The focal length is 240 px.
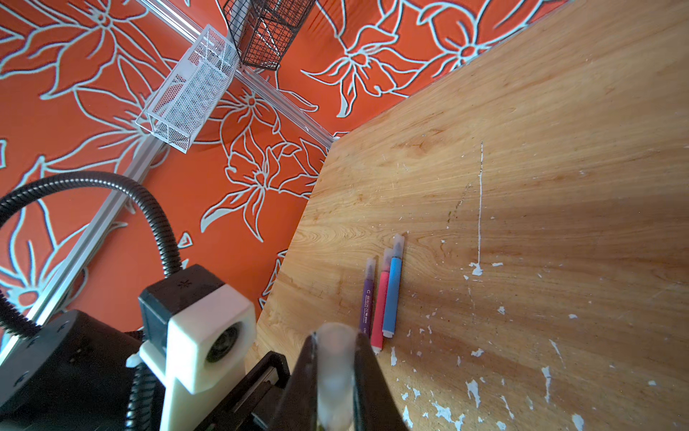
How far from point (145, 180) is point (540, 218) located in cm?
77.3

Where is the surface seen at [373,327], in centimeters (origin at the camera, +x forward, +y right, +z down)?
(32.8, 5.0, 15.1)

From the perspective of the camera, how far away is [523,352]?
20.4 centimetres

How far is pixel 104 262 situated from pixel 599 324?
2.670 feet

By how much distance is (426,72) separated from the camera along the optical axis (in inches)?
20.76

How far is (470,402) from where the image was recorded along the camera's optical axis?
0.218 metres

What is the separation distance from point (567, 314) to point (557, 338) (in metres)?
0.020

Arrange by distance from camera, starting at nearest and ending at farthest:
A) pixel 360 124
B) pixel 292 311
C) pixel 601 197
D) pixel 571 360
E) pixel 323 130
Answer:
pixel 571 360
pixel 601 197
pixel 292 311
pixel 360 124
pixel 323 130

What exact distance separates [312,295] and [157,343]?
0.409 meters

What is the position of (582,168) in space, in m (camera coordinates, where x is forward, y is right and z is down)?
(0.230, 0.235, -0.036)

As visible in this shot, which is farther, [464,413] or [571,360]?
[464,413]

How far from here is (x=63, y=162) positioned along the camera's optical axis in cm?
52.7

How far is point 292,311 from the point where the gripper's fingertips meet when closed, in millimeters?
493

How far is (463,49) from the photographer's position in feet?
1.512

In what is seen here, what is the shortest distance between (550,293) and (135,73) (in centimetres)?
88.9

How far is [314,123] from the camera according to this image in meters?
0.839

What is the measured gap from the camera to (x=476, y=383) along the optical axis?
0.220m

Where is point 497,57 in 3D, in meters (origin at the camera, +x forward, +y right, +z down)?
(0.390, 0.260, -0.229)

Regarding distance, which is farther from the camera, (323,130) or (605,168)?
(323,130)

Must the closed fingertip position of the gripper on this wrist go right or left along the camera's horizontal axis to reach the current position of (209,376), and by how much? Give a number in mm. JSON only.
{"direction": "left", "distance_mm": 55}

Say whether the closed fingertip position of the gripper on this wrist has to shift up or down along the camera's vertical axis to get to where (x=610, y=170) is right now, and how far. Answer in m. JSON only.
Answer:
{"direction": "up", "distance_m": 0.081}

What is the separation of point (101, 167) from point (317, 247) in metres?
0.531

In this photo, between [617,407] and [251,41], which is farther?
[251,41]

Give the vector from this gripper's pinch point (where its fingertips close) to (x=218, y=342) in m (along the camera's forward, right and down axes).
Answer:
(0.015, -0.052, 0.006)

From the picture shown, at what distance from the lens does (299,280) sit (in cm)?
58.6

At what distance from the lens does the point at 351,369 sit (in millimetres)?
82

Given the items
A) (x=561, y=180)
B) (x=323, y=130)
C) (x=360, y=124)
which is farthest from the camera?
(x=323, y=130)
